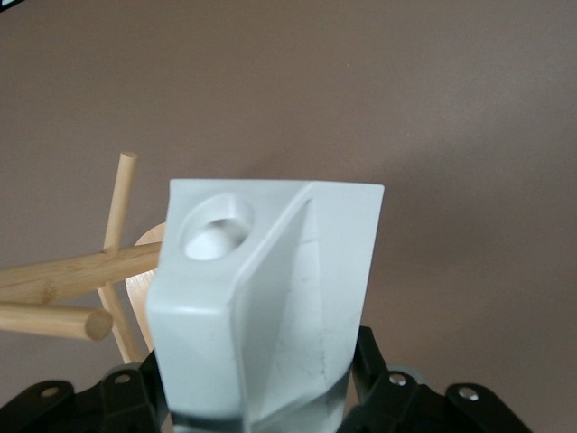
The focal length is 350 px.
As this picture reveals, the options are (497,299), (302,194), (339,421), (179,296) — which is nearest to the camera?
(179,296)

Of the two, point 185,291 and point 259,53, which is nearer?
point 185,291

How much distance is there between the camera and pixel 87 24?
0.40m

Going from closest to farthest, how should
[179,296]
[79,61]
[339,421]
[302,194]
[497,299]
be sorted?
1. [179,296]
2. [302,194]
3. [339,421]
4. [497,299]
5. [79,61]

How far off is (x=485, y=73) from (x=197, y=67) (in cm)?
31.3

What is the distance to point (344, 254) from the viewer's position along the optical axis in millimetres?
139

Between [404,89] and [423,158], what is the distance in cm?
7.7

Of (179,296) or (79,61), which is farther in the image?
(79,61)

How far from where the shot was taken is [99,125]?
393mm

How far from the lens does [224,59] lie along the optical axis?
1.269 ft

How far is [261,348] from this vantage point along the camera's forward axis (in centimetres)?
11.6

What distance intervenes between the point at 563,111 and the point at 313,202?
38.9 centimetres

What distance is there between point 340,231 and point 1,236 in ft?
1.42

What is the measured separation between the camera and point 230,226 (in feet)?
0.36

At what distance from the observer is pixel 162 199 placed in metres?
0.39

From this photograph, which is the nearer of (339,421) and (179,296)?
(179,296)

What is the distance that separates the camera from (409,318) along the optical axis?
37.4 cm

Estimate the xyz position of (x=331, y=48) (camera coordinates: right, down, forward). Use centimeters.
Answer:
(4.7, -18.3, 38.1)

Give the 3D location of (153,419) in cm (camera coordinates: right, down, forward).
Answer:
(-3.3, 5.0, 8.5)

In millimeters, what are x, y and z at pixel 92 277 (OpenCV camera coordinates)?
(-122, 38, 218)

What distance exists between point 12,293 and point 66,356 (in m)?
0.29

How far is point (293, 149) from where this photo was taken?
0.38m

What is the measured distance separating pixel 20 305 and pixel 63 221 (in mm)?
319
